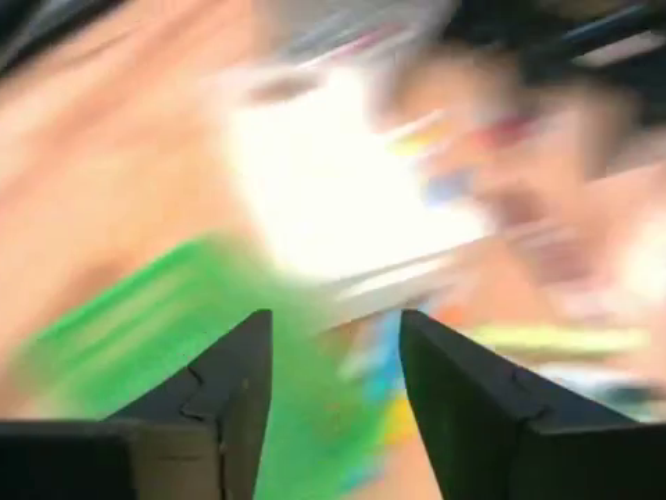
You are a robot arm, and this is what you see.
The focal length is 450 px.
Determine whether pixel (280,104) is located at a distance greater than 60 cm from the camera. No
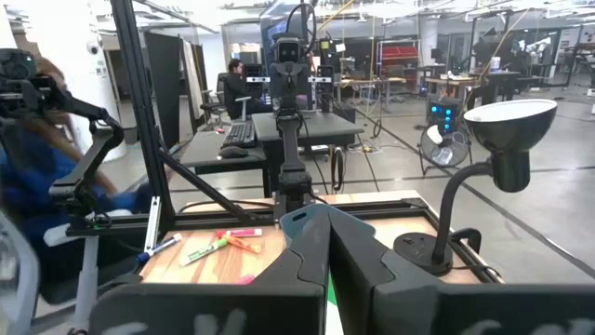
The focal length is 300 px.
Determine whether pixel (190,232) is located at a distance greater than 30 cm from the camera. Yes
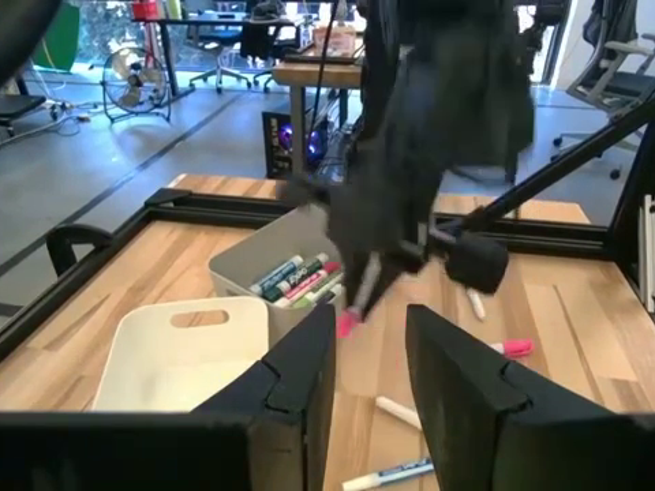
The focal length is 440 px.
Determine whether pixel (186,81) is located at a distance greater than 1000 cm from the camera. No
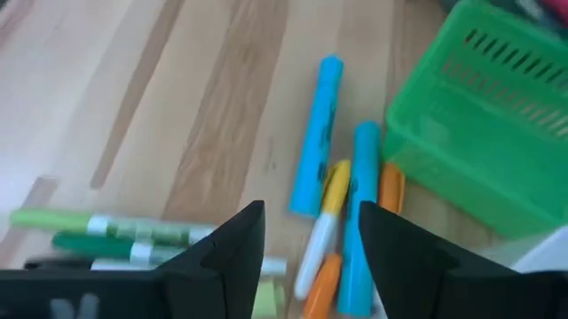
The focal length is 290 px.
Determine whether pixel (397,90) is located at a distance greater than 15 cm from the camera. Yes
